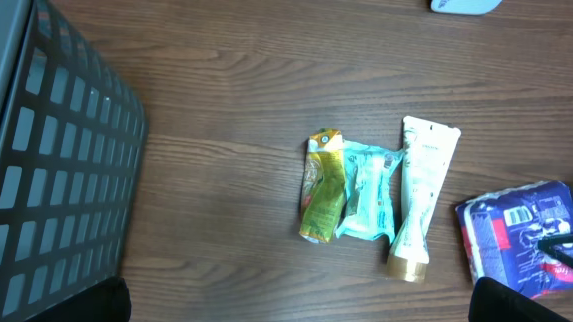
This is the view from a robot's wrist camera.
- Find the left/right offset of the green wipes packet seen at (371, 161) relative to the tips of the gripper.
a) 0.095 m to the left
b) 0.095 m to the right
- b
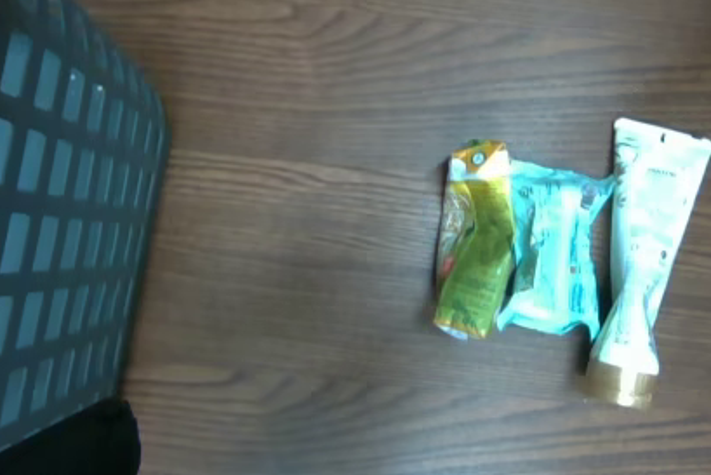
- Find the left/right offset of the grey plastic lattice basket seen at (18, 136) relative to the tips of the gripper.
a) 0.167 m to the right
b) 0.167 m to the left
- b
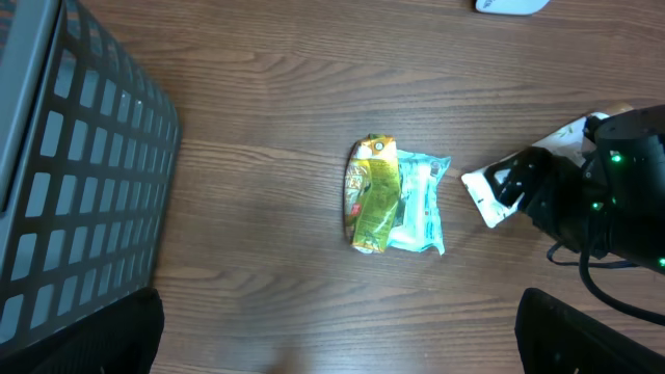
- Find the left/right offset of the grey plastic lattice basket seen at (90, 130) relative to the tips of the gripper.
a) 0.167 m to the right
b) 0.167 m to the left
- b
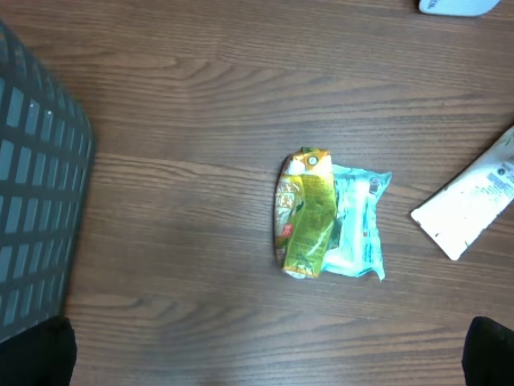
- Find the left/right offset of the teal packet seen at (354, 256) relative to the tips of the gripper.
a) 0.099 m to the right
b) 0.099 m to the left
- a
